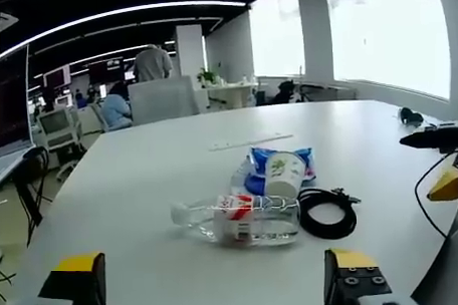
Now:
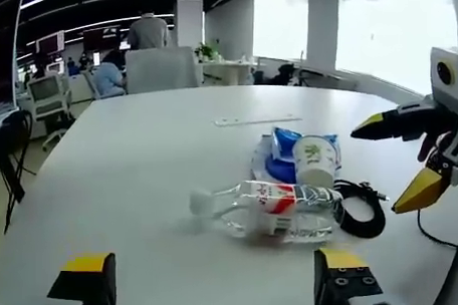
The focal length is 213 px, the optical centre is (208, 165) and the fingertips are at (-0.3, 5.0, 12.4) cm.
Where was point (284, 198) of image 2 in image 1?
[242, 207]
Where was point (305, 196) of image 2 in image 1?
[262, 205]
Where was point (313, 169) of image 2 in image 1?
[276, 181]
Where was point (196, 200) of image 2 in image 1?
[175, 213]
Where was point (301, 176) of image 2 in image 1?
[266, 188]
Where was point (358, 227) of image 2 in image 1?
[323, 229]
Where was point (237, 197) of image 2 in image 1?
[206, 209]
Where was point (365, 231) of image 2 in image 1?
[331, 232]
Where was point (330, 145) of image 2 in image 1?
[299, 159]
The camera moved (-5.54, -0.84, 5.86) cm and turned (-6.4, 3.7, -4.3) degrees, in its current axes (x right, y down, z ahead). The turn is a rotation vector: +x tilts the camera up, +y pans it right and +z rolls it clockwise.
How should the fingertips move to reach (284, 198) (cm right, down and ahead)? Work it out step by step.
Same point in image 1: (242, 207)
Lens distortion: small
Without the rotation = (242, 207) rotated by (6.4, -3.7, 4.3) degrees = (225, 184)
Disparity in x = 225 - 284 = -59 px
Pixels from centre = 225 - 208 = 17 px
Depth = (focal length · move right - pixels from centre · move ahead) / disparity = (213 · (-5.54) - 17 · 5.86) / (-59) = (-1180.02 - 99.62) / (-59) = -1279.64 / (-59) = 21.7 cm
Right of the camera ≈ 8.2 cm
Down from the camera ≈ 3.6 cm
From the fingertips = (right, down, depth) - fingertips = (8.2, 3.6, 21.7) - (-0.3, 5.0, 12.4) = (8.5, -1.4, 9.3) cm
Between the fingers? no
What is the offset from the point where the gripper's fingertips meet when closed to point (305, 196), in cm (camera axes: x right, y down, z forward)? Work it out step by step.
Same point in image 1: (262, 205)
Lens distortion: too large to triangulate
Depth by eye ≈ 21.0 cm
Right of the camera ≈ 10.5 cm
Down from the camera ≈ 3.3 cm
From the fingertips = (right, down, depth) - fingertips = (10.5, 3.3, 21.0) - (-0.3, 5.0, 12.4) = (10.8, -1.7, 8.6) cm
Between the fingers? no
